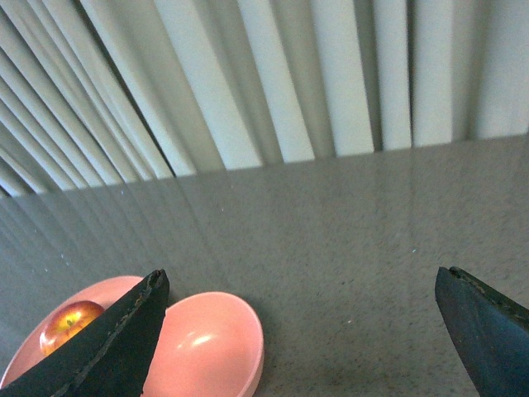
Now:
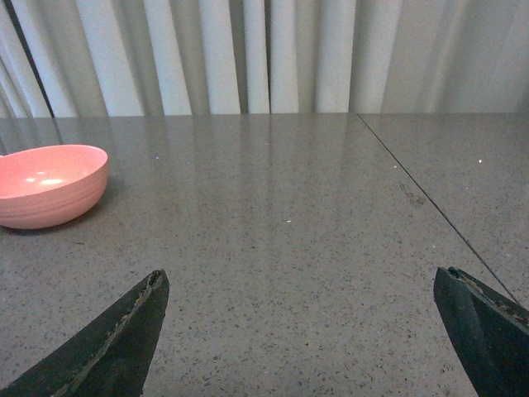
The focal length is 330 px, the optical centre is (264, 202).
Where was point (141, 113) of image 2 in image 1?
[259, 163]
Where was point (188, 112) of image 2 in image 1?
[311, 157]
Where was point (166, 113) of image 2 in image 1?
[286, 161]
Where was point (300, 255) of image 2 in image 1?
out of view
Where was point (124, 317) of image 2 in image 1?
on the gripper
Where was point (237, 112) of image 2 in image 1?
[370, 150]
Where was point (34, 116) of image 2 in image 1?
[158, 177]
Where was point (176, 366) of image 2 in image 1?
out of view
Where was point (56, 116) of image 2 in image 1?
[177, 175]
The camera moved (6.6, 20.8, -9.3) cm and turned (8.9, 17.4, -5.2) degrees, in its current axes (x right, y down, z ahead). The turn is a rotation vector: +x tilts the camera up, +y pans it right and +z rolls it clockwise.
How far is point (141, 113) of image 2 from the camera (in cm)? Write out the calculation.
In image 1: (259, 163)
Lens distortion: small
Corrected for the turn = (259, 163) rotated by (-8.9, -17.4, 5.2) degrees = (157, 209)
Shift in y = 209 - 113 = 96 px
Pixels from centre = 209 - 202 = 7 px
Depth = (focal length · move down - pixels from centre · move ahead) / shift = (330 · 20.8 - 7 · (-9.3)) / 96 = (6864 - (-65.1)) / 96 = 6929.1 / 96 = 72.2 cm
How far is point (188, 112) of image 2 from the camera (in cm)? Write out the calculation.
In image 1: (311, 157)
Lens distortion: small
Corrected for the turn = (311, 157) rotated by (-8.9, -17.4, 5.2) degrees = (211, 209)
Shift in y = 209 - 112 = 97 px
Pixels from centre = 209 - 202 = 7 px
Depth = (focal length · move down - pixels from centre · move ahead) / shift = (330 · 20.8 - 7 · (-9.3)) / 97 = (6864 - (-65.1)) / 97 = 6929.1 / 97 = 71.4 cm
